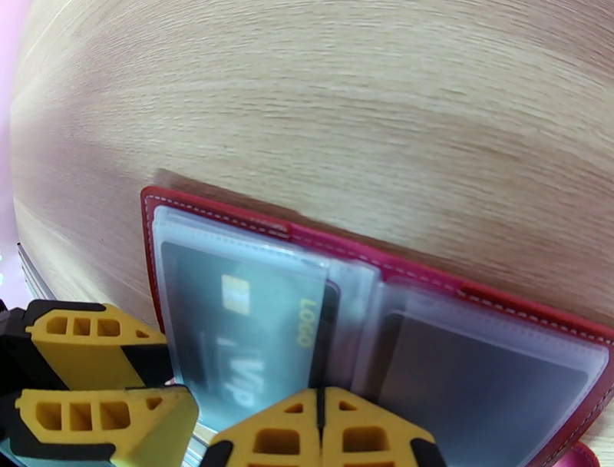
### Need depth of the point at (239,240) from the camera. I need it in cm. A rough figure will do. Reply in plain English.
8 cm, roughly.

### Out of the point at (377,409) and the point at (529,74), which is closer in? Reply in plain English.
The point at (529,74) sits closer.

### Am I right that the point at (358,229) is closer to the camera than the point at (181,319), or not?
yep

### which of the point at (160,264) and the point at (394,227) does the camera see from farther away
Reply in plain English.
The point at (160,264) is deeper.

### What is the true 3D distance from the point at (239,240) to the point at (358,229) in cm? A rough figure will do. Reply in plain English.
Straight line: 3 cm.

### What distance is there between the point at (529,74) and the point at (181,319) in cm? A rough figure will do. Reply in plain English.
Estimated: 12 cm.

